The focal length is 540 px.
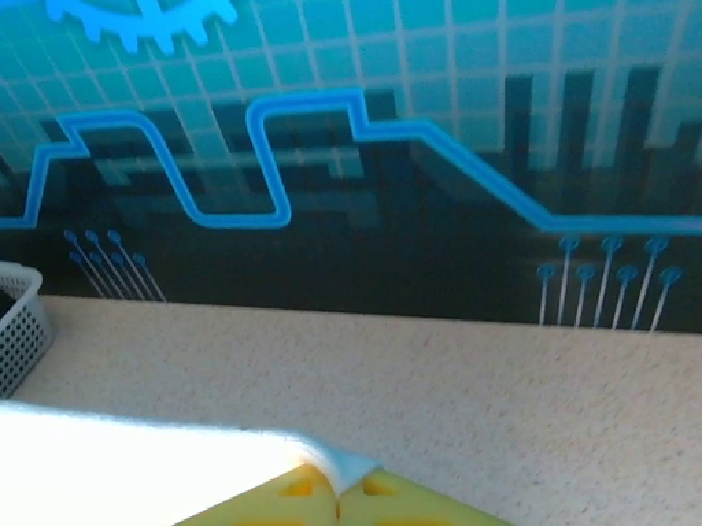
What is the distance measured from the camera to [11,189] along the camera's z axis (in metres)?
0.657

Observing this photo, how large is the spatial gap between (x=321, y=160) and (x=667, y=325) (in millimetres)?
392

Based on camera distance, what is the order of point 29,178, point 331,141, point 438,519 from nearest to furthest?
1. point 438,519
2. point 331,141
3. point 29,178

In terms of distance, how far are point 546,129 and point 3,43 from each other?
1.654ft

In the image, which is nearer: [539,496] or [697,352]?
[539,496]

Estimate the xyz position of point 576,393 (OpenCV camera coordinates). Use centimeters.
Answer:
(22.5, 13.1, 53.7)

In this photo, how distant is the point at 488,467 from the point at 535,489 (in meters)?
0.044

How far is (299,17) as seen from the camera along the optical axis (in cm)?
42.5

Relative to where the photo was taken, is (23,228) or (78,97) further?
(23,228)

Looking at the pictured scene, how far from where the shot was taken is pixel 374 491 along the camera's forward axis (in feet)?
0.259

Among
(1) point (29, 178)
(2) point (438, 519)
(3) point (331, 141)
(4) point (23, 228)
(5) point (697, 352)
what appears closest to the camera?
(2) point (438, 519)

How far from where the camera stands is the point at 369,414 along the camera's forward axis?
565mm

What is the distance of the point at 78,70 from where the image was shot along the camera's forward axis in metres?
0.510

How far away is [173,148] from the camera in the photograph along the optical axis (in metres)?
0.551

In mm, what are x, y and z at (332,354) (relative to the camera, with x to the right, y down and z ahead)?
(-22, 109, 633)

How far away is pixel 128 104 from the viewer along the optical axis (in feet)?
1.722

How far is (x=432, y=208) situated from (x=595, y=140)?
0.153 m

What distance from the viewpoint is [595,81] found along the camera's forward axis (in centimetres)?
40.7

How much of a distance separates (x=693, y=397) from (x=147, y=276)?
0.645 m

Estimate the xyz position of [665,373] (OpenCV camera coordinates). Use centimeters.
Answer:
(31.2, 11.0, 53.4)

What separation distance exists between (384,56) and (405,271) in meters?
0.240

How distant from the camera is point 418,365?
59.8 cm

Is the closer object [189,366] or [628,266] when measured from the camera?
[628,266]
